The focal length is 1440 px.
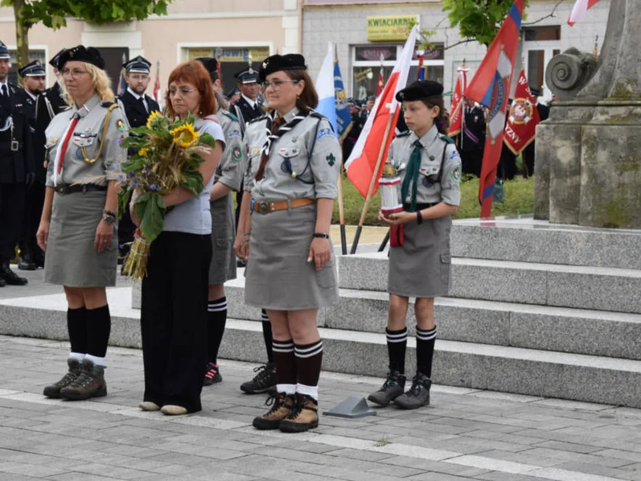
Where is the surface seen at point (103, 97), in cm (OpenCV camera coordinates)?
(-126, -83, 834)

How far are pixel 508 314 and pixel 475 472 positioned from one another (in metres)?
2.68

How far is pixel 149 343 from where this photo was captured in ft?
26.6

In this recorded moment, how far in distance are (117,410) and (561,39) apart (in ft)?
93.5

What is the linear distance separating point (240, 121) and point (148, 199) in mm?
1812

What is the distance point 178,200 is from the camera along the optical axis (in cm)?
789

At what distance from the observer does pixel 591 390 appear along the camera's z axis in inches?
332

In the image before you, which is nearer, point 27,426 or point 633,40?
point 27,426

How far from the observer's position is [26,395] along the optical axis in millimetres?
8539

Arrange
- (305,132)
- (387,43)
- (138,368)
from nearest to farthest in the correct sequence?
(305,132), (138,368), (387,43)

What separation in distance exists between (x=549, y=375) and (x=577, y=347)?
1.47 feet

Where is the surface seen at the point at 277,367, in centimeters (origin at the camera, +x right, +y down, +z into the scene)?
(-23, 69, 779)

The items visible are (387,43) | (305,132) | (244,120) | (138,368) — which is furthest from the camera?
(387,43)

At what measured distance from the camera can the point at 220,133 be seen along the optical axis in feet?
26.5

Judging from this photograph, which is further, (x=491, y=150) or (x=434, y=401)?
(x=491, y=150)

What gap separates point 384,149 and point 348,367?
2.76 metres

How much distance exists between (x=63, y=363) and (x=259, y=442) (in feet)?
9.50

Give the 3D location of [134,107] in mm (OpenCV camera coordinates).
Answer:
(-1979, -1418, 15338)

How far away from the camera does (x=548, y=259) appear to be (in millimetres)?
10160

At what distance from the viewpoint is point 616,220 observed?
10.8 m

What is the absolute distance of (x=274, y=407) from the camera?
7656 millimetres

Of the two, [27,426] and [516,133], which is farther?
[516,133]

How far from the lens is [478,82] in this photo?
1216cm
